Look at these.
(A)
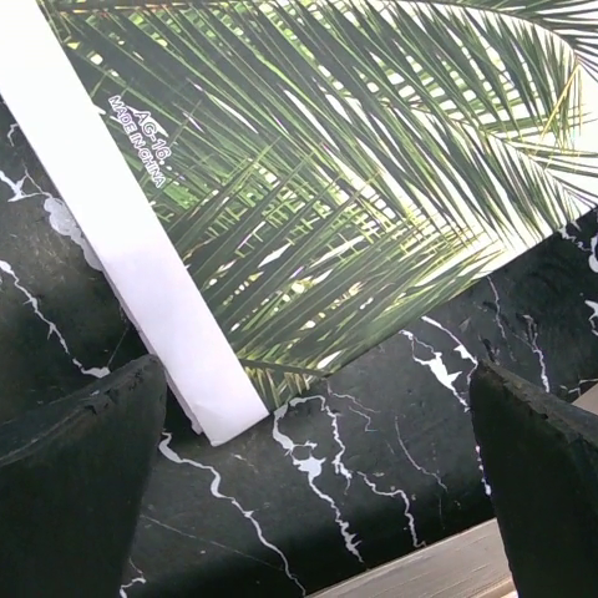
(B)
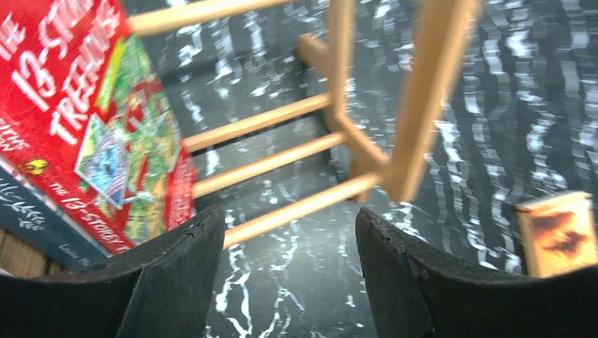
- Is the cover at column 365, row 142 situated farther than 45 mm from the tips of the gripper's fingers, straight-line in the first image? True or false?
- true
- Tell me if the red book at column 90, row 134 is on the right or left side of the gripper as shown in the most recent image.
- left
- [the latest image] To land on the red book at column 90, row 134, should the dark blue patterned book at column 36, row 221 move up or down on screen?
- up
